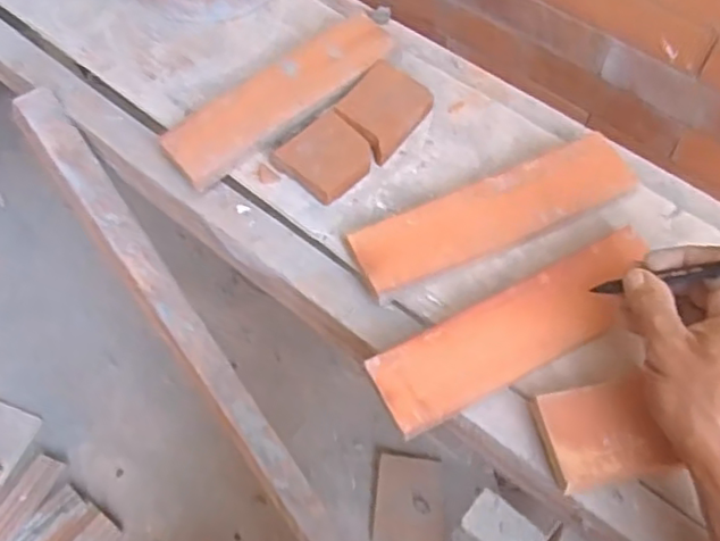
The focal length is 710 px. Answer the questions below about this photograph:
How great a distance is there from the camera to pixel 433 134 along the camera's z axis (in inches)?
23.79

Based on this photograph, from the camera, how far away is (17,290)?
166.2cm

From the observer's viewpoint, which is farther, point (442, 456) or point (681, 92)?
point (442, 456)

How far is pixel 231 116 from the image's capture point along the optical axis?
598mm

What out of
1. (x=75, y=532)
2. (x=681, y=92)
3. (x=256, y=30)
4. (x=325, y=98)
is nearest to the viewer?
(x=325, y=98)

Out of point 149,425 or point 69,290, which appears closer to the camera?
point 149,425

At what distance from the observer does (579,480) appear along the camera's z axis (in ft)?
1.440

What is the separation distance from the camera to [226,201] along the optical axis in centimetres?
59.7

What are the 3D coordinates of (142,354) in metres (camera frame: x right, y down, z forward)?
(-0.456, 0.175, 1.493)

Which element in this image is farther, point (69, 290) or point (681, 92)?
point (69, 290)

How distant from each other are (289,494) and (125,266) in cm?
30.0

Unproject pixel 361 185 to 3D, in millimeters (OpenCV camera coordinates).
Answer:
(1, -69, 583)

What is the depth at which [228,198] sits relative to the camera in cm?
59.8

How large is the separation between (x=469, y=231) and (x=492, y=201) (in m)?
0.031

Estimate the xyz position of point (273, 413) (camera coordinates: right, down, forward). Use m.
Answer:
(-0.185, 0.304, 1.518)

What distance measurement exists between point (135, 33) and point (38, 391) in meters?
1.107

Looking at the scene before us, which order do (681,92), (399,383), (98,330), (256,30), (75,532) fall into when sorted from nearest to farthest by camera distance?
(399,383), (256,30), (681,92), (75,532), (98,330)

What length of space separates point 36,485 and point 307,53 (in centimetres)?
115.9

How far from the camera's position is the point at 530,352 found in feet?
1.602

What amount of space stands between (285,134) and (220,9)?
0.165m

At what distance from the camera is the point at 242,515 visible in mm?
1418

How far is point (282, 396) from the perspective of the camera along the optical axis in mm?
1530

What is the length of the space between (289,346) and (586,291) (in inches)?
43.08
